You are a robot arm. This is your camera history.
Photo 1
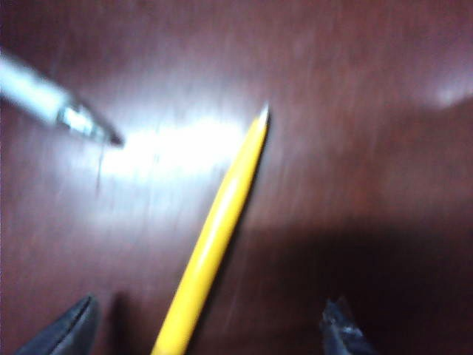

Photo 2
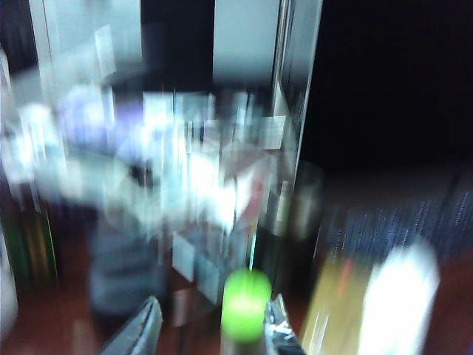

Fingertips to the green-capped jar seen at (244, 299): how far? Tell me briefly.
12 inches from the fingertips.
